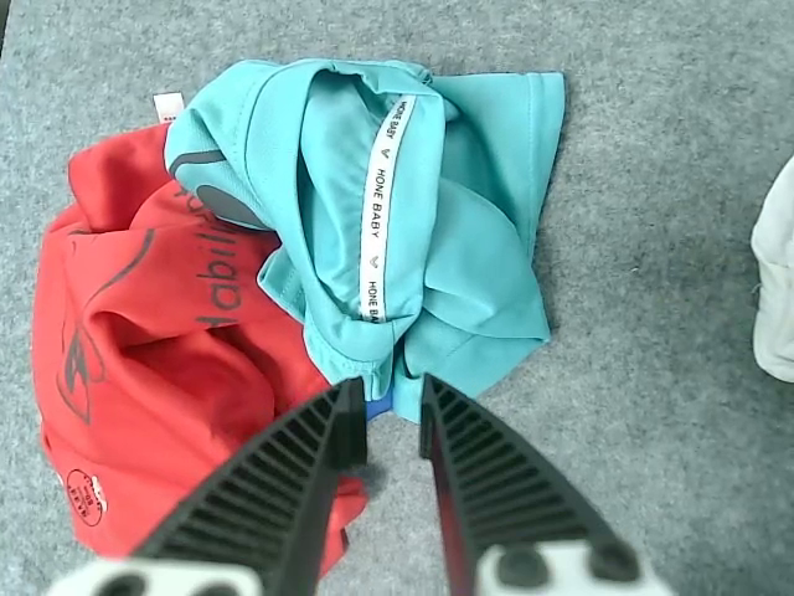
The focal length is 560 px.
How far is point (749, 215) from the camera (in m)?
0.27
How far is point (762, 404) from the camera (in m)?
0.26
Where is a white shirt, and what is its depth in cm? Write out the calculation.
Location: (774, 298)
Edge pixels: (772, 185), (772, 375)
Apparent size = 375 − 185 = 190 px
Real size ≈ 9.1 cm
Distance = focal length × real size / apparent size = 560 × 9.1 / 190 = 26.8 cm
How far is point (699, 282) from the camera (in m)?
0.27
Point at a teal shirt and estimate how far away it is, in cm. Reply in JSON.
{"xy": [422, 211], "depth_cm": 21.7}
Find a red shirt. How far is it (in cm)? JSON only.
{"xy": [148, 374], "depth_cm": 22.1}
